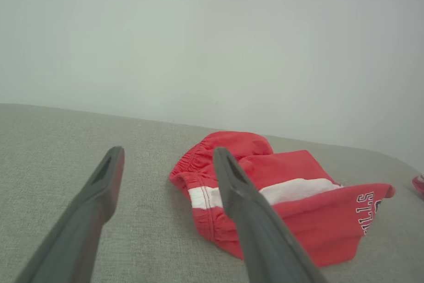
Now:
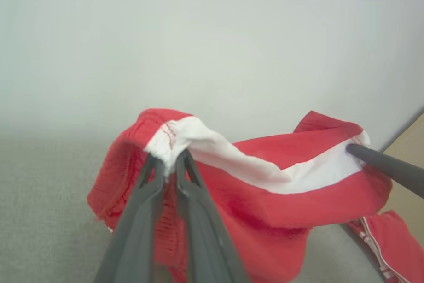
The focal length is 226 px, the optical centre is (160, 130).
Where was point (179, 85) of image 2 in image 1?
[241, 83]
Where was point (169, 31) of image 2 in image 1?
[229, 40]
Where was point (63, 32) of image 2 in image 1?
[152, 52]
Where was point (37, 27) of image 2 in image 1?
[135, 50]
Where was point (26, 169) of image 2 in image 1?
[140, 130]
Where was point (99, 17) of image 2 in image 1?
[176, 37]
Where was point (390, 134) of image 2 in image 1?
out of view
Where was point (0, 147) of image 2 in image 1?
[121, 120]
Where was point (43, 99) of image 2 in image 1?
[136, 102]
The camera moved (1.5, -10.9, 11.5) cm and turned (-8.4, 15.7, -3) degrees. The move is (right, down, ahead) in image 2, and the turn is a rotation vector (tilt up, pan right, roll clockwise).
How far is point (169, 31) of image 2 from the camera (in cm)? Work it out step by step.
In image 1: (229, 40)
Lens distortion: small
Without the rotation = (229, 40) rotated by (8.4, -15.7, 3) degrees = (173, 7)
Parallax in y = 7 - 31 = -24 px
Pixels from centre = 7 - 130 = -123 px
Depth = (focal length · move down - pixels from centre · move ahead) / parallax = (226 · (-10.9) - (-123) · 11.5) / (-24) = (-2463.4 - (-1414.5)) / (-24) = -1048.9 / (-24) = 43.7 cm
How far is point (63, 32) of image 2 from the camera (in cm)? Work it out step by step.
In image 1: (152, 52)
Lens distortion: small
Without the rotation = (152, 52) rotated by (8.4, -15.7, 3) degrees = (91, 5)
Parallax in x = 91 - 63 = 28 px
Pixels from centre = 91 - 160 = -69 px
Depth = (focal length · move right - pixels from centre · move ahead) / parallax = (226 · 1.5 - (-69) · 11.5) / 28 = (339 - (-793.5)) / 28 = 1132.5 / 28 = 40.4 cm
